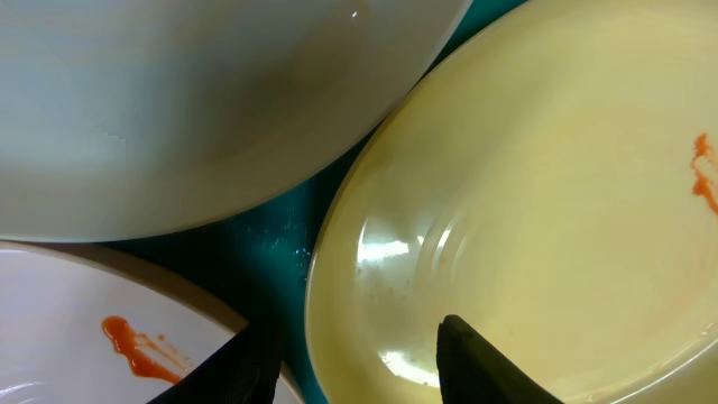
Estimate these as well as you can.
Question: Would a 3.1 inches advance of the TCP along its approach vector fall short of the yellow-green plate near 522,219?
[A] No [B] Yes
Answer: A

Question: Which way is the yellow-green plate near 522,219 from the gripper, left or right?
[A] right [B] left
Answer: A

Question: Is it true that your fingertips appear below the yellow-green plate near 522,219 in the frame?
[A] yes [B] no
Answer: A

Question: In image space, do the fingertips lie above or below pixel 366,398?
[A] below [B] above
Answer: B

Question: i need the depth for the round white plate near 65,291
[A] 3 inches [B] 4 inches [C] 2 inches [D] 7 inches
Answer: B

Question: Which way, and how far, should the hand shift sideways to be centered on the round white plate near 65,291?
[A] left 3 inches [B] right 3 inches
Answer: A

